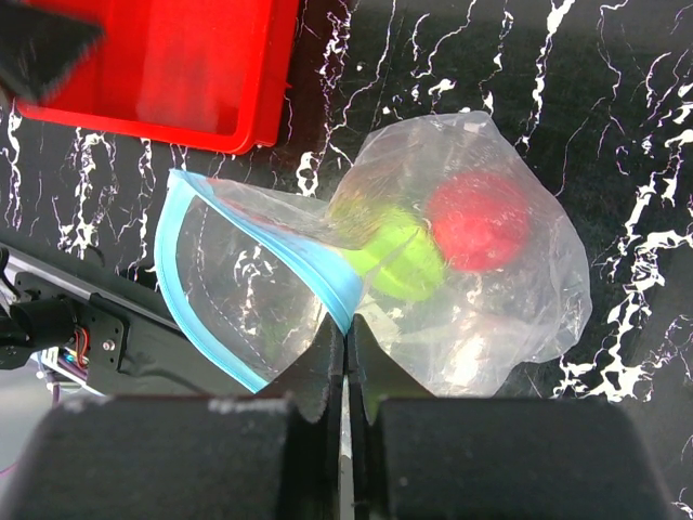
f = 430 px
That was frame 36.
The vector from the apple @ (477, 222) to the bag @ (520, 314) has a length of 0.09m.
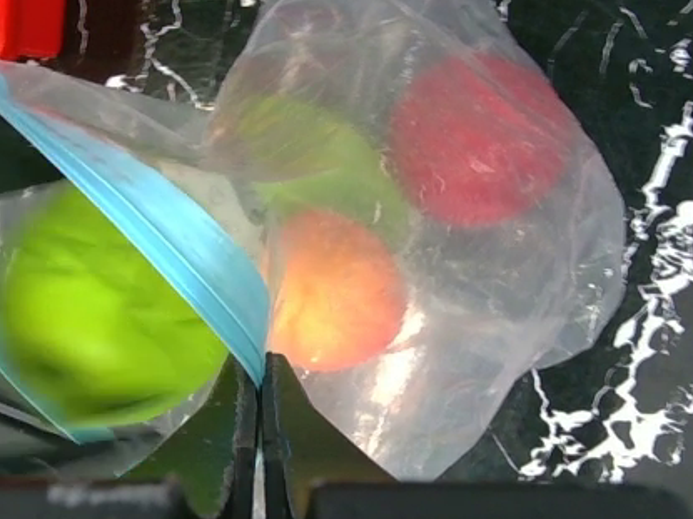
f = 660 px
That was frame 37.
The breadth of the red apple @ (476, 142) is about 0.08m.
